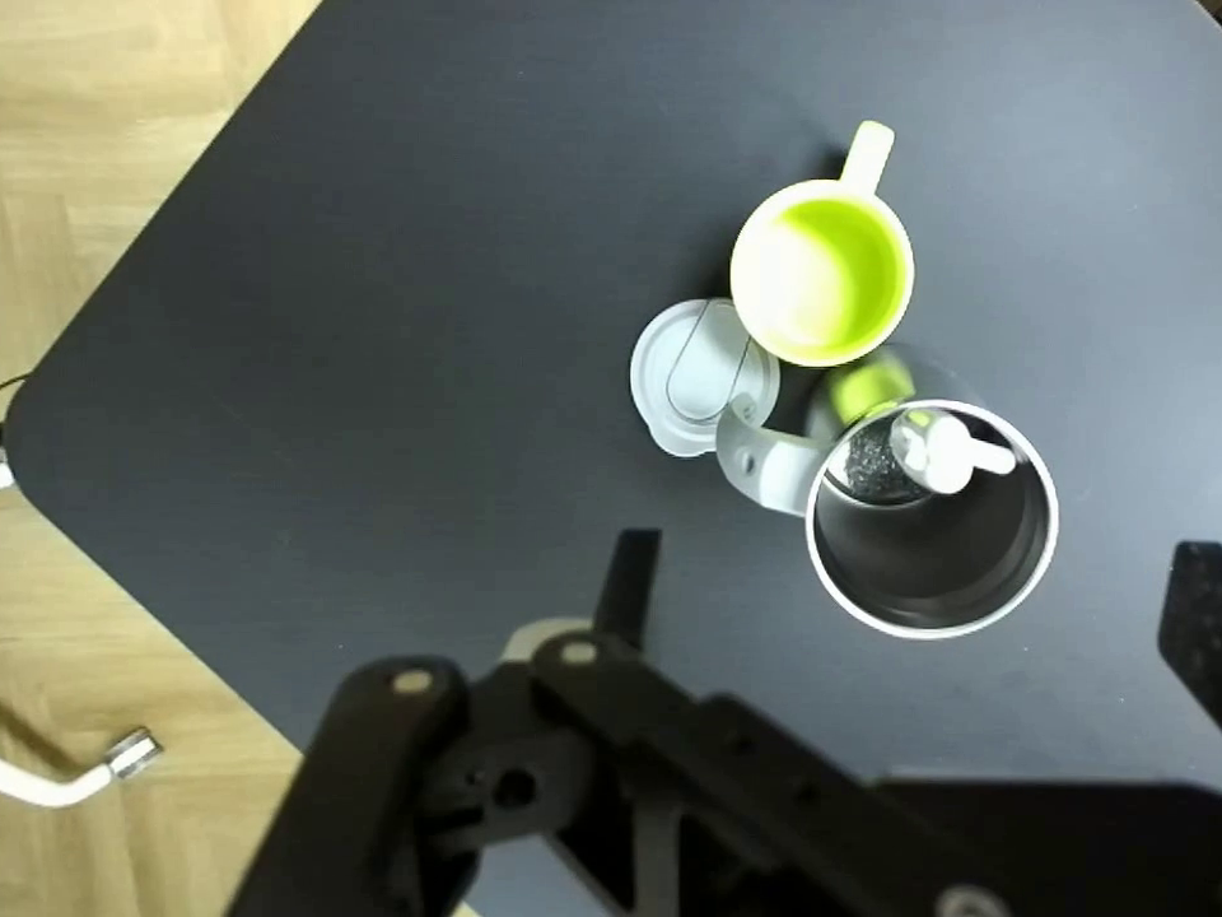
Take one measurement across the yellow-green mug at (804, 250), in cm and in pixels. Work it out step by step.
Physical size ≈ 8.4 cm
Edges: (730, 263), (907, 234)
Size in pixels = √((907 - 730)² + (263 - 234)²) = 179 px
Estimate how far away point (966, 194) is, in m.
0.513
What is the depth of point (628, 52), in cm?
51.3
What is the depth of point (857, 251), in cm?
49.9
